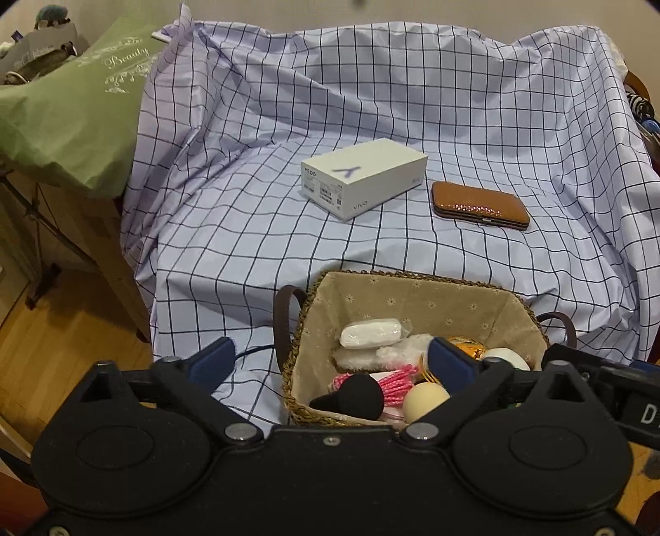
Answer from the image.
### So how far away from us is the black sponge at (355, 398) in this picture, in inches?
Around 8.1 inches.

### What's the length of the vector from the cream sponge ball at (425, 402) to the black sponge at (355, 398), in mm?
Around 50 millimeters.

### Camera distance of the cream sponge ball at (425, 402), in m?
Around 0.192 meters.

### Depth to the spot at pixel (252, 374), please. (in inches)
Around 11.5 inches.

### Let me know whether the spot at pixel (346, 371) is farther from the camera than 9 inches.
Yes.

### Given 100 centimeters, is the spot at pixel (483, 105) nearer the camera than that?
Yes.

